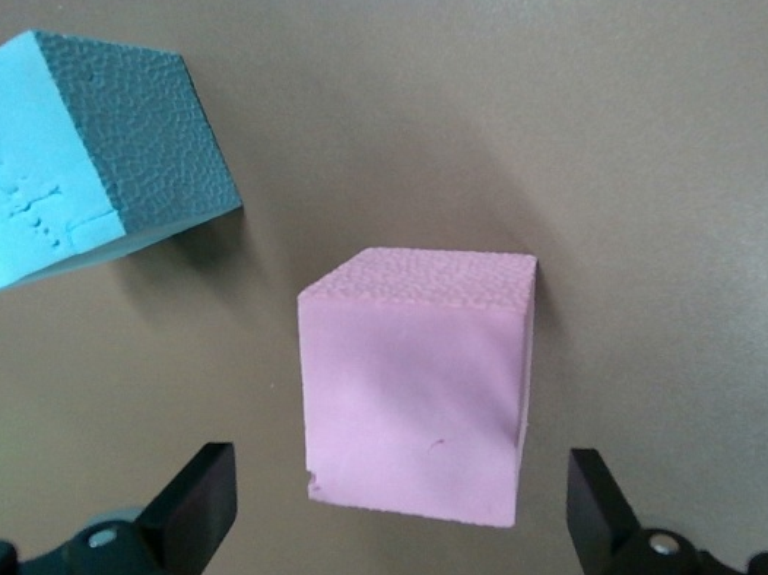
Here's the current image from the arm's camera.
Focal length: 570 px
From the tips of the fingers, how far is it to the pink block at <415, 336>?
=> Approximately 4.9 centimetres.
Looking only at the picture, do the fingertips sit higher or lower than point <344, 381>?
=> Lower.
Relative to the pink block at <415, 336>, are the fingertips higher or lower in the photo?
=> Lower.
